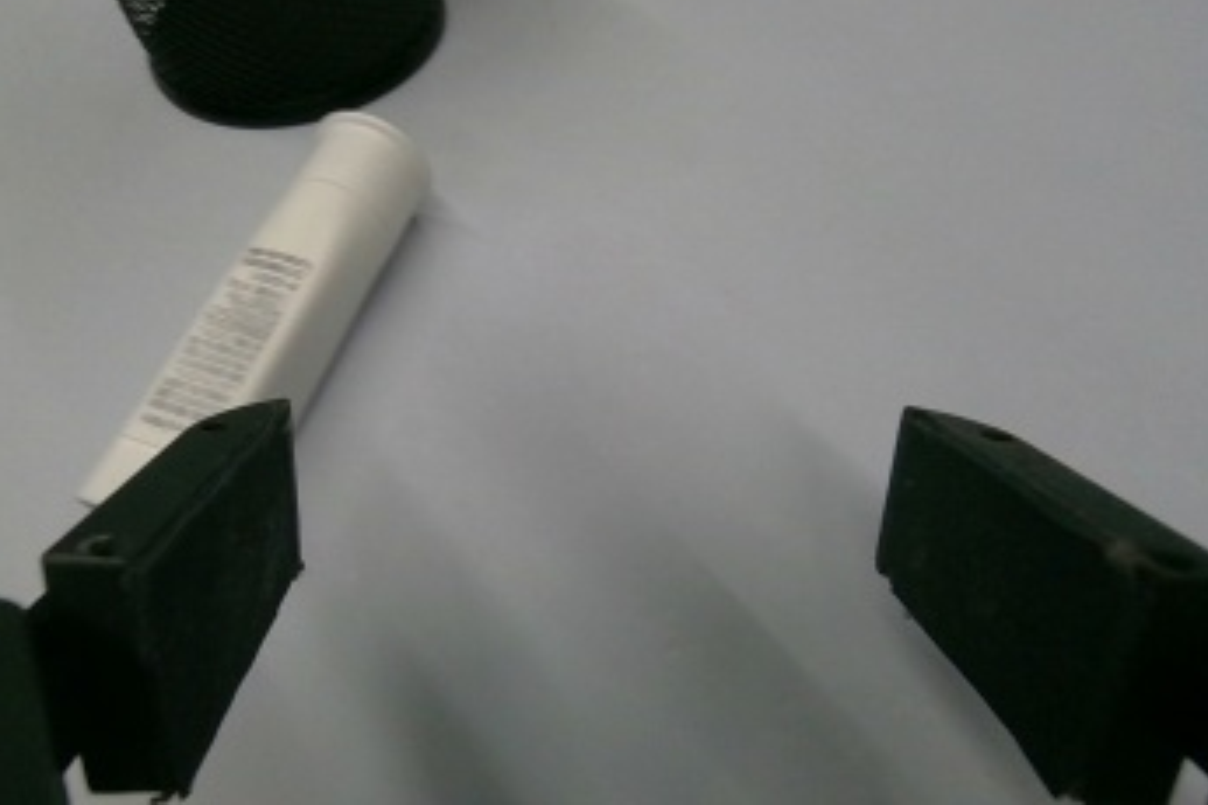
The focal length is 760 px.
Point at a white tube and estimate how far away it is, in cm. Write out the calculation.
Pixel: (253, 351)
Endpoints: (215, 298), (323, 369)
Span in pixels = √((323 - 215)² + (369 - 298)²) = 129 px
Actual span ≈ 2.2 cm
Depth = focal length × actual span / span in pixels = 760 × 2.2 / 129 = 13.0 cm
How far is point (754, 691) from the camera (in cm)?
11.4
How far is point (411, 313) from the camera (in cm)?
15.6
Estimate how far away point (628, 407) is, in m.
0.141
